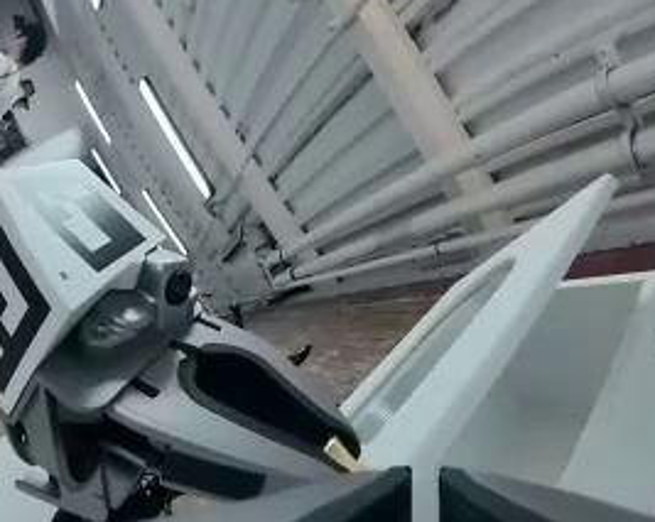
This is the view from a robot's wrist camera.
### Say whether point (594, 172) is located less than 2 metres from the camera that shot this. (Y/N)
Y

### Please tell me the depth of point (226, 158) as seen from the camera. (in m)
3.275 metres.

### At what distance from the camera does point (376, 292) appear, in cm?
207.9 centimetres.

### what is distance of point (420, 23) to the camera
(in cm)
Roughly 140.0 centimetres from the viewpoint.

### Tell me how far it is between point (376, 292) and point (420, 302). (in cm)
roughly 57.0 centimetres

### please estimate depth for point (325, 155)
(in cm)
252.9 centimetres from the camera.

